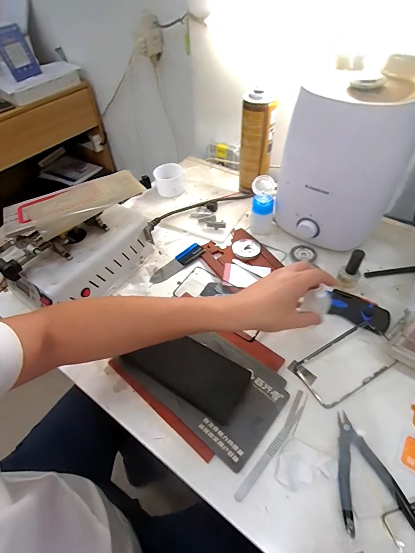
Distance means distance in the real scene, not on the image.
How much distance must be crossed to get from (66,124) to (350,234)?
3.689 ft

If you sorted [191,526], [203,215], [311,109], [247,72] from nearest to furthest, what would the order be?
[311,109]
[191,526]
[203,215]
[247,72]

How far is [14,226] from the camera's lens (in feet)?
1.43

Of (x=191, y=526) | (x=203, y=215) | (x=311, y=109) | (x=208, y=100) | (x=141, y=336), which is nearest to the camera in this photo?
(x=141, y=336)

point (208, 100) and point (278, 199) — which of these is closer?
point (278, 199)

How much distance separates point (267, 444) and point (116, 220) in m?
0.42

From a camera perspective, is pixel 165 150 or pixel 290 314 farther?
pixel 165 150

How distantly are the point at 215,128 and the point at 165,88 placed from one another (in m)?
0.32

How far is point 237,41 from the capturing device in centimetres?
65.8

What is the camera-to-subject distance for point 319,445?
364mm

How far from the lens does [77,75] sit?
3.716 feet

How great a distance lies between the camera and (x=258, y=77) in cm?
74.9

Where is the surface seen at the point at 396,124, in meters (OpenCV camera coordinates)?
(0.246, -0.198, 0.412)

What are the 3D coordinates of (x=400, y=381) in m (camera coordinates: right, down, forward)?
(0.256, 0.140, 0.411)

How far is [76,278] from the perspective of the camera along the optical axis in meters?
0.46

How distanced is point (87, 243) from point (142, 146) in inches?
39.37

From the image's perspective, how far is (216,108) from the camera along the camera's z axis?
82.5 centimetres

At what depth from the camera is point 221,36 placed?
0.64 m

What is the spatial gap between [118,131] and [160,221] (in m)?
0.86

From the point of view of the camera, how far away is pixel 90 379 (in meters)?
0.44

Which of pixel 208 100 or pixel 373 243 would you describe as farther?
pixel 208 100

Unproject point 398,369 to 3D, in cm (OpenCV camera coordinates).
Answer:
(25.9, 12.7, 42.1)

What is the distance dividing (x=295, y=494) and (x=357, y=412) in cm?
12.6
